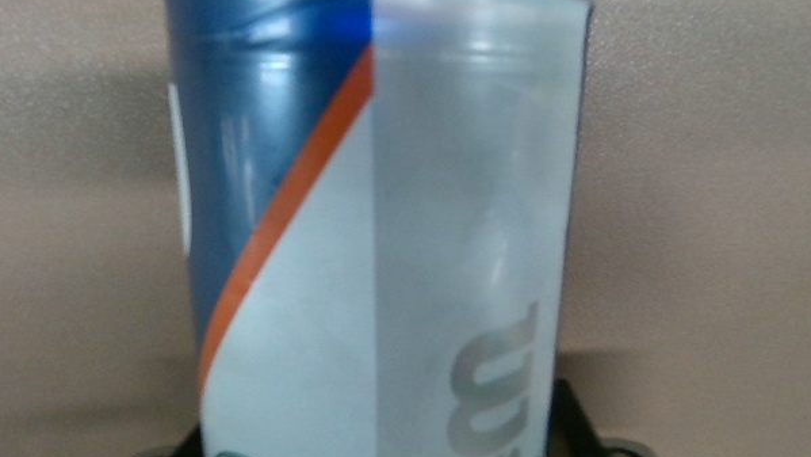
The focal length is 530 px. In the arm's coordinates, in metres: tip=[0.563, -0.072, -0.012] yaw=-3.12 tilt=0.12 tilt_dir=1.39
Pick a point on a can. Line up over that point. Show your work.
Can: pixel (377, 63)
Spot straight below the gripper: (402, 395)
Offset right in the image ≈ 0.005 m (measured in the arm's xy plane; from this camera angle, the point appears left of the landing spot)
Offset up in the image ≈ 0.098 m
Image right, in the arm's axes = (cos(yaw), sin(yaw)) = (cos(-3.12), sin(-3.12)) = (-1.000, -0.022)
Image up, in the arm's axes = (-sin(yaw), cos(yaw)) = (0.022, -1.000)
Move = offset right × image right + offset up × image up = 0.005 × (-1.000, -0.022) + 0.098 × (0.022, -1.000) = (-0.003, -0.098) m
Target = tip + move = (0.563, -0.072) + (-0.003, -0.098) = (0.560, -0.170) m
Distance to move = √((-0.003)² + (-0.098)²) = 0.098 m
Lined up already (within 0.02 m)? 0.098 ≥ 0.02, so no
